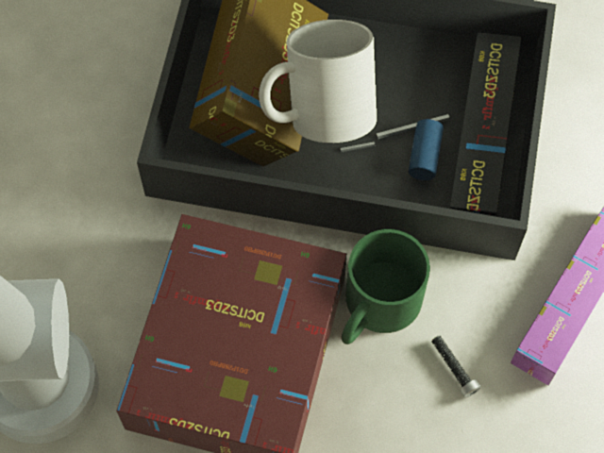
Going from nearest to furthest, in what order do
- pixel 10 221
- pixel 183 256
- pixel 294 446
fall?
pixel 294 446 → pixel 183 256 → pixel 10 221

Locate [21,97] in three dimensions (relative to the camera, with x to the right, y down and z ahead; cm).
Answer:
(-29.7, -13.6, 134.6)

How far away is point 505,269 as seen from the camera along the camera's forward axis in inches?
49.84

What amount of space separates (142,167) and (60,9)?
0.857 feet

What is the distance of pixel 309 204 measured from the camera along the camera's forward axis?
1242 mm

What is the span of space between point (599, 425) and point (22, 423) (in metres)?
0.539

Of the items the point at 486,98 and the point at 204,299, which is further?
the point at 486,98

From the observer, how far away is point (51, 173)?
130.9cm

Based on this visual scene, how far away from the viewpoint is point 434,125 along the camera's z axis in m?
1.299

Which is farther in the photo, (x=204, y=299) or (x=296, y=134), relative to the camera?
(x=296, y=134)

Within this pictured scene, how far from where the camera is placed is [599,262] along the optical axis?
122.9cm

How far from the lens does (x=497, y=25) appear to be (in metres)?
1.347

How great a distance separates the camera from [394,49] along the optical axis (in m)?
1.369

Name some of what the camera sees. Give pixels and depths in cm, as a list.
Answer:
- bolt (456, 367): 120.9 cm
- cylinder (426, 149): 128.6 cm

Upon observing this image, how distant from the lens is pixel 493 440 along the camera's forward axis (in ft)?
3.917

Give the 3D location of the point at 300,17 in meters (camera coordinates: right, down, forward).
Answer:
(-0.001, -0.215, 1.306)

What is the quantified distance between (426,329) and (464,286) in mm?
61

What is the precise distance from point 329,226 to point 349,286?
10.2 cm
